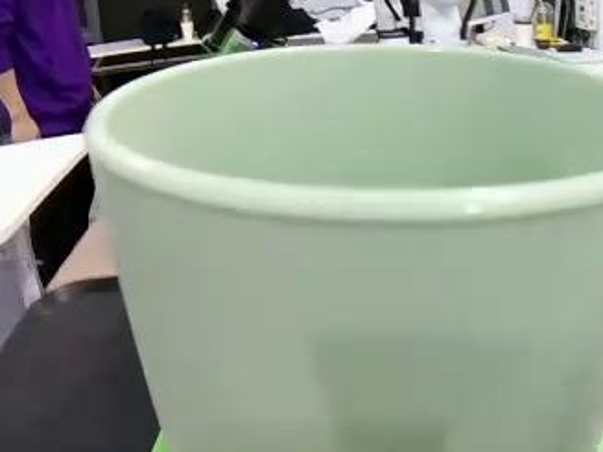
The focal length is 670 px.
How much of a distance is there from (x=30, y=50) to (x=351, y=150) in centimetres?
211.5

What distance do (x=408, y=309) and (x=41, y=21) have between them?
7.148ft

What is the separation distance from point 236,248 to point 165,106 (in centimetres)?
5.3

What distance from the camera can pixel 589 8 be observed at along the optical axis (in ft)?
14.06

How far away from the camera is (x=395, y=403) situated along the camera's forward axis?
0.07 meters

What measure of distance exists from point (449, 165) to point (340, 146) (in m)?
0.02

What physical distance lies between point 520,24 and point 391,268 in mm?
2995

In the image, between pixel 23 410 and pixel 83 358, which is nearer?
pixel 23 410

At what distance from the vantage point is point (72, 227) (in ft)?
7.84

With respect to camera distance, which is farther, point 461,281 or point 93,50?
point 93,50

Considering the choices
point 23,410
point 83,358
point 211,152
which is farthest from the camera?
point 83,358

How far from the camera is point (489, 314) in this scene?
0.210 feet

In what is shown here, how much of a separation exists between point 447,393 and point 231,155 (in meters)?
0.07

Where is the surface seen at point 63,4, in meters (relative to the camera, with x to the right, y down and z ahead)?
(-0.804, -0.723, 2.045)

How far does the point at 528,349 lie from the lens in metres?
0.07

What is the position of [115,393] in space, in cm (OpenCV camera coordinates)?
(-14.5, 12.8, 49.1)

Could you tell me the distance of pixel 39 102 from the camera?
2.05m

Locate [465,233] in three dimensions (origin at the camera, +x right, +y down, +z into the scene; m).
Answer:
(0.015, 0.001, 0.059)

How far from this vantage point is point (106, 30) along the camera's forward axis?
14.668ft

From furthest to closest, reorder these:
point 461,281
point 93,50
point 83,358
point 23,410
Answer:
point 93,50 → point 83,358 → point 23,410 → point 461,281

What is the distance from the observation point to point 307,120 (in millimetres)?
131

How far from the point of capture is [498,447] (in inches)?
2.92
